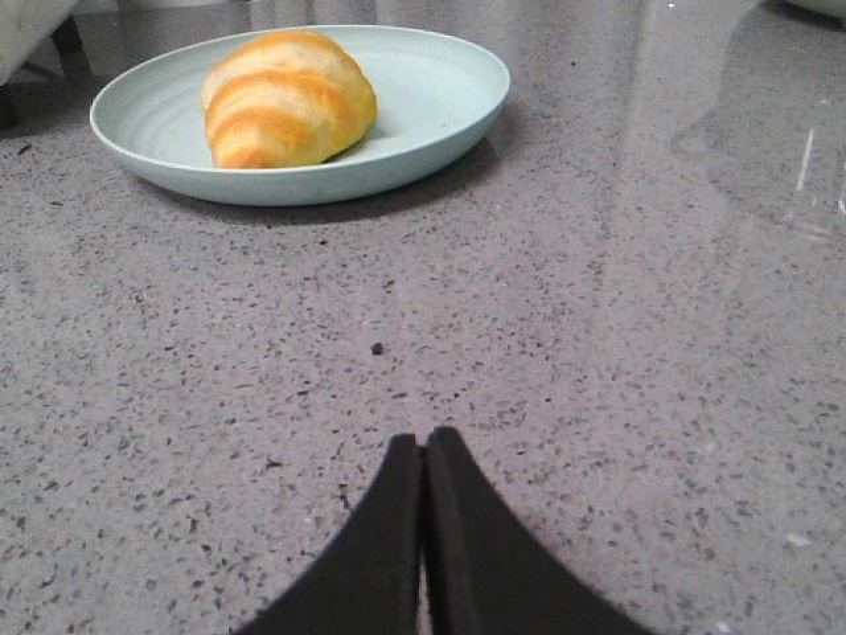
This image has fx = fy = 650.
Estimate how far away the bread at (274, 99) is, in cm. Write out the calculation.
Actual span: about 7.9 cm
Edges: (203, 107), (372, 90)
Span in the image = sqrt((372 - 203)^2 + (107 - 90)^2) = 170 px
Distance from the camera = focal length * actual span / span in the image = 650 * 7.9 / 170 = 30.2 cm
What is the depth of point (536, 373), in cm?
19.5
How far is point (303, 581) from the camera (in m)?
0.071
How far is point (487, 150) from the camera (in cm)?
32.3
